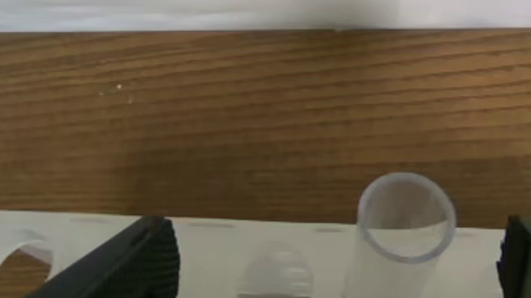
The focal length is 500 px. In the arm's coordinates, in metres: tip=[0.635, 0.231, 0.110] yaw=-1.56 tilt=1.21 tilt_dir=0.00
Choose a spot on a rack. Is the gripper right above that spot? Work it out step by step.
Rack: pixel (246, 269)
Spot straight below the gripper: (344, 276)
Offset right in the picture ≈ -0.024 m
Offset up in the picture ≈ 0.000 m
Picture right, in the arm's axes = (cos(yaw), sin(yaw)) = (cos(-1.56), sin(-1.56)) = (0.011, -1.000)
Picture up, in the arm's axes = (-sin(yaw), cos(yaw)) = (1.000, 0.011)
Move = offset right × picture right + offset up × picture up = -0.024 × (0.011, -1.000) + 0.000 × (1.000, 0.011) = (0.000, 0.024) m
Target = tip + move = (0.635, 0.231) + (0.000, 0.024) = (0.635, 0.255) m
Length of the move = √(0.000² + 0.024²) = 0.024 m
Lined up (within 0.02 m)? 0.024 ≥ 0.02, so no
